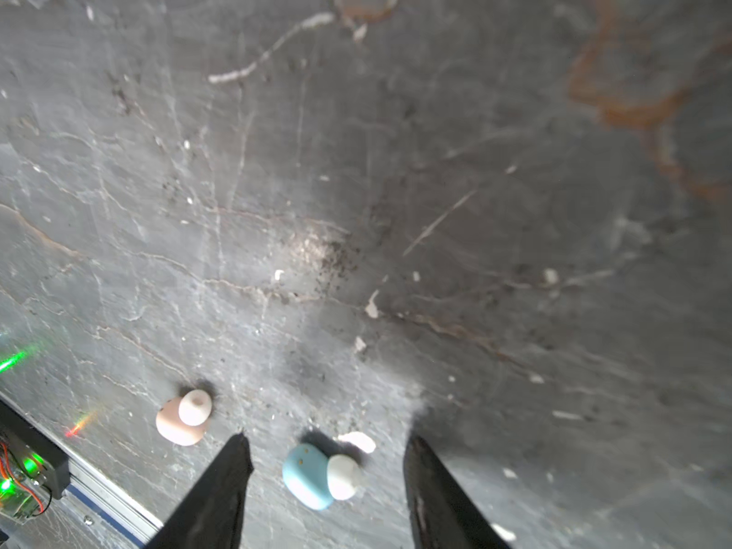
Q1. If the loose blue earbud near 306,475 and the peach earbud near 180,420 traded places, would the loose blue earbud near 306,475 end up to the left or right of the peach earbud near 180,420?
A1. left

Q2. If the arm must grab whichever item is horizontally nearer the right edge of the image, which does it take, the loose blue earbud near 306,475 or the peach earbud near 180,420?
A2. the loose blue earbud

